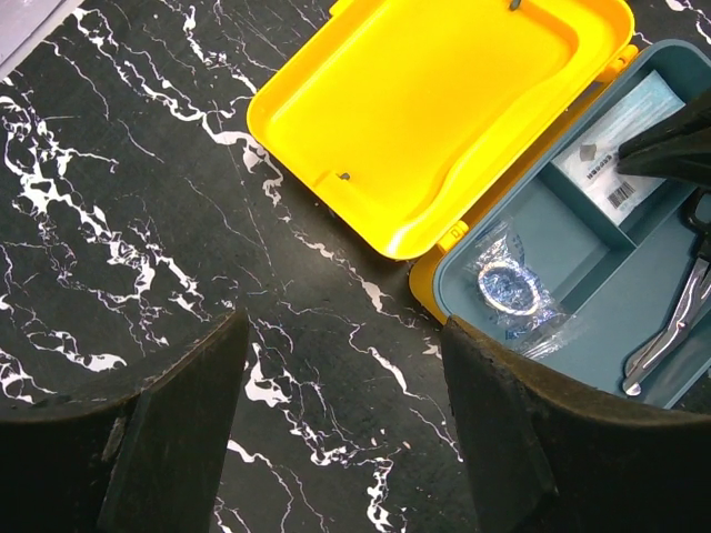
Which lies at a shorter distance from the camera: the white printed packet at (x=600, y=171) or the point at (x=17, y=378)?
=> In the depth comparison of the white printed packet at (x=600, y=171) and the point at (x=17, y=378), the closer one is the white printed packet at (x=600, y=171).
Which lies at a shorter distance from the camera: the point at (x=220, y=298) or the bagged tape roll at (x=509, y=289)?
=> In the depth comparison of the point at (x=220, y=298) and the bagged tape roll at (x=509, y=289), the closer one is the bagged tape roll at (x=509, y=289).
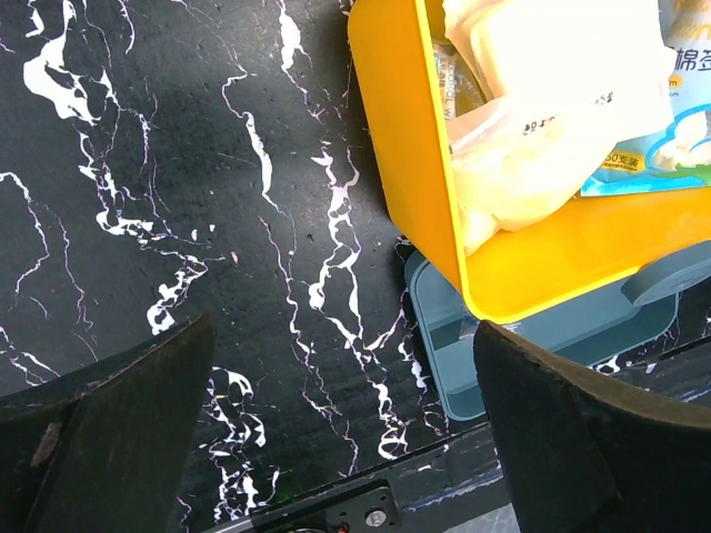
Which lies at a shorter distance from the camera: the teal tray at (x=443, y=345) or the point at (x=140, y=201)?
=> In the depth comparison of the teal tray at (x=443, y=345) and the point at (x=140, y=201), the closer one is the point at (x=140, y=201).
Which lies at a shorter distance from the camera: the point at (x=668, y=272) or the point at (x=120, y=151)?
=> In the depth comparison of the point at (x=668, y=272) and the point at (x=120, y=151), the closer one is the point at (x=668, y=272).
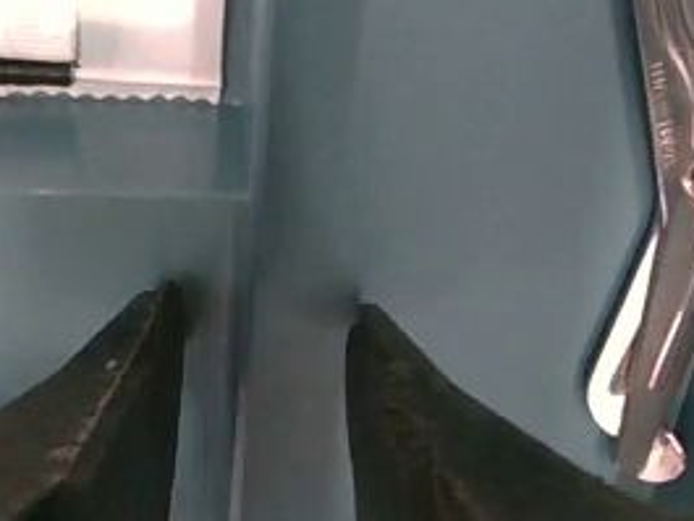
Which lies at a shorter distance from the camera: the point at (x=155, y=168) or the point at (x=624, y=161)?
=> In the depth comparison of the point at (x=155, y=168) and the point at (x=624, y=161), the closer one is the point at (x=155, y=168).
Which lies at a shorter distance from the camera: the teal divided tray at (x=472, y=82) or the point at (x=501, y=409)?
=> In the depth comparison of the teal divided tray at (x=472, y=82) and the point at (x=501, y=409), the closer one is the teal divided tray at (x=472, y=82).
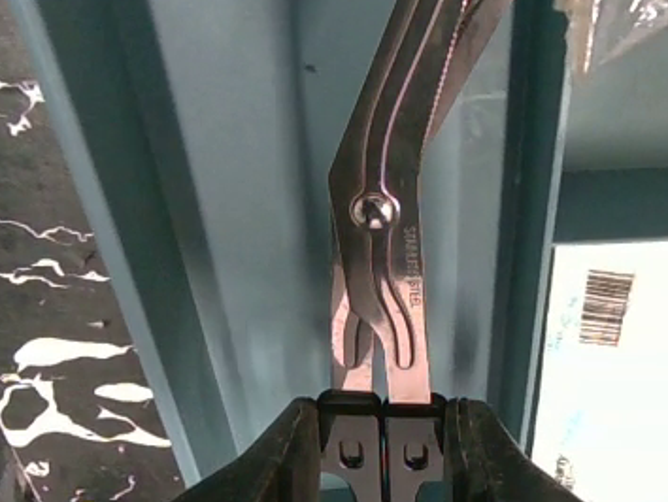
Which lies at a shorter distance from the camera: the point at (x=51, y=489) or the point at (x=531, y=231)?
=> In the depth comparison of the point at (x=51, y=489) and the point at (x=531, y=231), the closer one is the point at (x=531, y=231).
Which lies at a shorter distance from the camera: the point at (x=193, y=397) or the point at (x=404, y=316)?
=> In the depth comparison of the point at (x=193, y=397) and the point at (x=404, y=316), the closer one is the point at (x=404, y=316).
